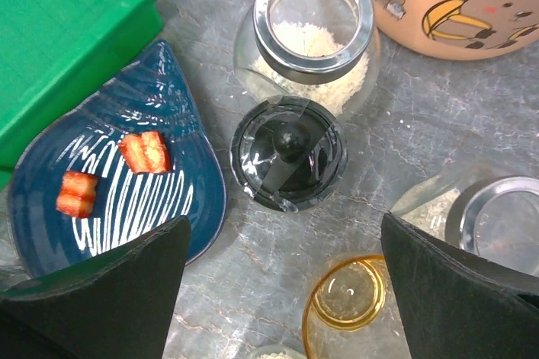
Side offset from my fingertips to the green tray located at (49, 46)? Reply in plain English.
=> Best guess: 202 mm left.
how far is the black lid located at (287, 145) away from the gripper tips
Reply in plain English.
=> The gap is 36 mm.
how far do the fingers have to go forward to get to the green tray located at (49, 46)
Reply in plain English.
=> That'd be 188 mm.
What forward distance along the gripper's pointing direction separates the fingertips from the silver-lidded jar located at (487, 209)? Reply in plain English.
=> 20 mm from the fingertips.
